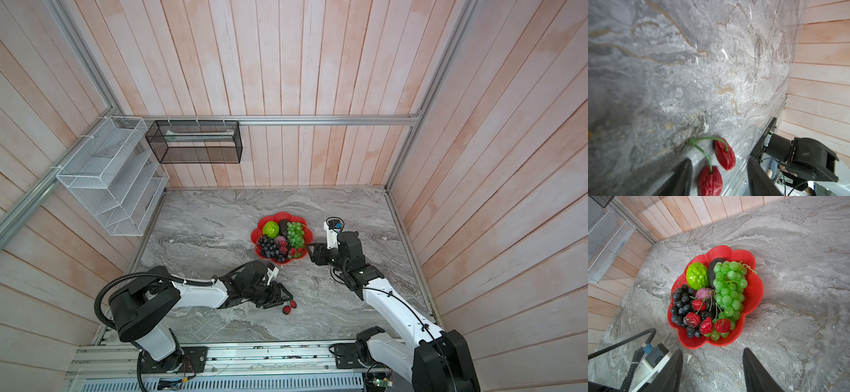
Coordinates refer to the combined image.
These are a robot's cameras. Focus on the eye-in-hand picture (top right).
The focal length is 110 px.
Seen from the wrist camera, the forked green stem at (692, 141) is offset from the fingertips by 0.022m to the left.
The camera depth at the forked green stem at (692, 141) is 0.092m.
Pointing the TCP at the forked green stem at (692, 141) means moving it in the image up.
